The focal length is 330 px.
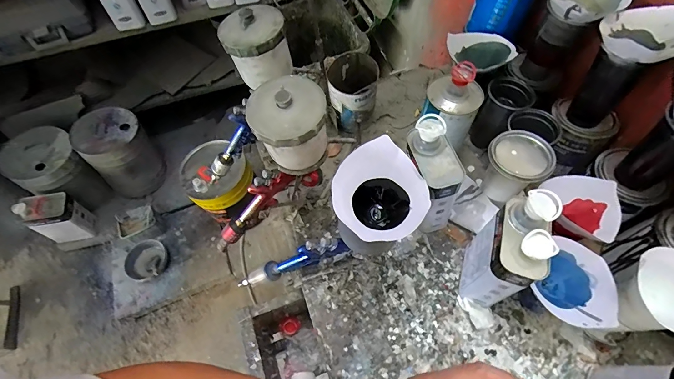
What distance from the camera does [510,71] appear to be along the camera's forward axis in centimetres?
63.5

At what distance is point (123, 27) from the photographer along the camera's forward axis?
1141mm

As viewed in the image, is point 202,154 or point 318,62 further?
point 202,154

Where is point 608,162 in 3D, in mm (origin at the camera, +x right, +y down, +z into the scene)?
(451, -46, 549)

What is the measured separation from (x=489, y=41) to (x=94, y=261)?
5.688 feet

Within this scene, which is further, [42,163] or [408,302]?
[42,163]

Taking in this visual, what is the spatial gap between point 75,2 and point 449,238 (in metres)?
1.14

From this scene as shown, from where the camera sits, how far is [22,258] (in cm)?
137.4

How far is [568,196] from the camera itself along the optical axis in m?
0.57

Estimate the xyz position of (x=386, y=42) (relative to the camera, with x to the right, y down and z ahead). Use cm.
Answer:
(20.4, -60.5, 135.1)

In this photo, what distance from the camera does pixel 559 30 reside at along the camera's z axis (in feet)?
1.78

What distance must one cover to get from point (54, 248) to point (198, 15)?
45.20 inches

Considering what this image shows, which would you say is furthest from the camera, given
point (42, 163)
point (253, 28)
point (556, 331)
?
point (42, 163)

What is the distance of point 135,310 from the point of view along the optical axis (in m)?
1.32

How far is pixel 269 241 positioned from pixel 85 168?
2.485 feet

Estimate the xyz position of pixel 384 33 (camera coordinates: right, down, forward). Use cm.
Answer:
(18.9, -62.8, 132.6)

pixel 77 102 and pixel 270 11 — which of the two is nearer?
pixel 270 11

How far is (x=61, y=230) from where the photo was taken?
1.30 metres

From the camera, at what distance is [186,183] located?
47.76 inches

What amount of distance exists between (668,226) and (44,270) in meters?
2.01

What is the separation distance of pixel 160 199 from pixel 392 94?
4.084 ft

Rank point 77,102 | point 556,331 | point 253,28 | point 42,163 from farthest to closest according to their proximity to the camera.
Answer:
point 77,102 → point 42,163 → point 556,331 → point 253,28

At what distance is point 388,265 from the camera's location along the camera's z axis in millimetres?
597
